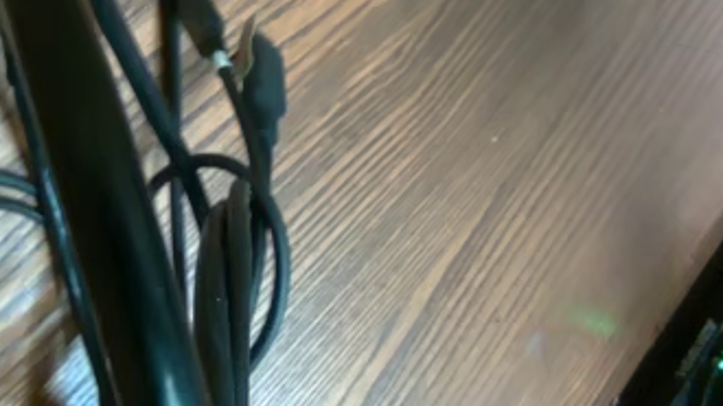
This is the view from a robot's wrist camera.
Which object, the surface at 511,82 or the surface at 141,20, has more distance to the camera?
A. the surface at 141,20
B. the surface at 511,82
B

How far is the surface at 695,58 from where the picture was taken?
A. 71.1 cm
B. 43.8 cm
B

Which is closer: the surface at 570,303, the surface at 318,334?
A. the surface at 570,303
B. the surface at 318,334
B

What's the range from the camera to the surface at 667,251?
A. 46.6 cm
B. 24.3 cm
A

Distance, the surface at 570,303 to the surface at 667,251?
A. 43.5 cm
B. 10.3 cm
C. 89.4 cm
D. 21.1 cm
B

